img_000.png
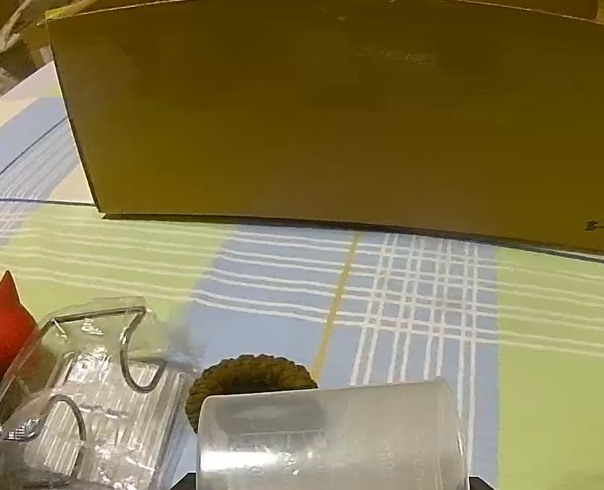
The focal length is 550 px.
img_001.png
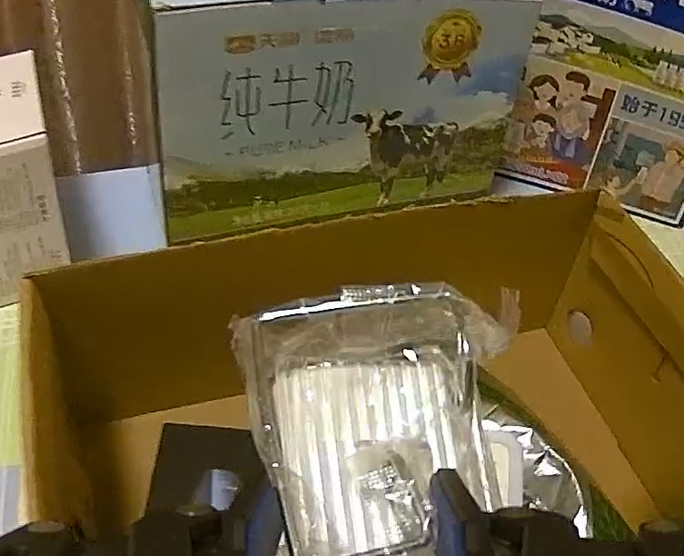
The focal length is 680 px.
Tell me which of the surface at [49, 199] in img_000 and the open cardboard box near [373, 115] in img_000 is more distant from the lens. I'd go with the surface at [49, 199] in img_000.
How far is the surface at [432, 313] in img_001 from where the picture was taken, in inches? 7.0 inches or so.
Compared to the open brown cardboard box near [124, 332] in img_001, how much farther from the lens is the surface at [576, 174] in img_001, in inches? I'd say 9.8 inches.
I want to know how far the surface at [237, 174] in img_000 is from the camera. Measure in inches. It's about 11.5 inches away.
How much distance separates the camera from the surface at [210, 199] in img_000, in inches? Depth: 12.0 inches.
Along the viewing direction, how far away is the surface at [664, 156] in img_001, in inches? About 21.5 inches from the camera.
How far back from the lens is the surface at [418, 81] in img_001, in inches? It's 17.9 inches away.
